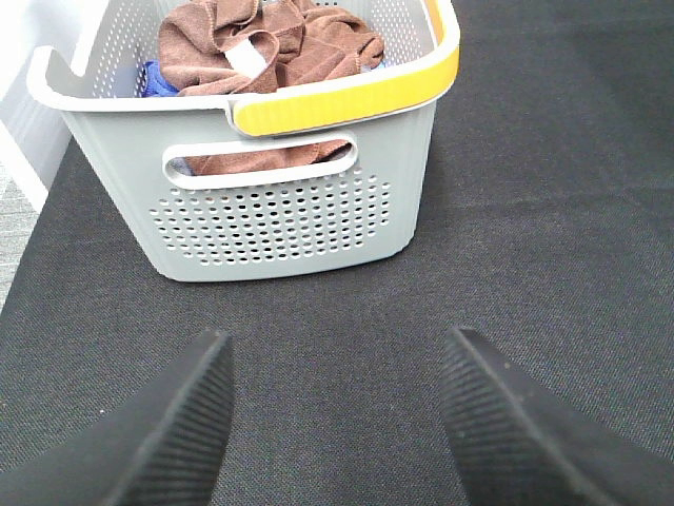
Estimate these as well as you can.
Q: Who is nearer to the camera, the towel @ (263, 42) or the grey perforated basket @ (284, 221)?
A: the grey perforated basket
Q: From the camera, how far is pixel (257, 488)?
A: 33 centimeters
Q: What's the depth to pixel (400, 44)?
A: 49 centimeters
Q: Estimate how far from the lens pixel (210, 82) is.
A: 44 centimeters
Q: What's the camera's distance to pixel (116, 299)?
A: 43 centimeters
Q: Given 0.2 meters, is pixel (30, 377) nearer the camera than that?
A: no
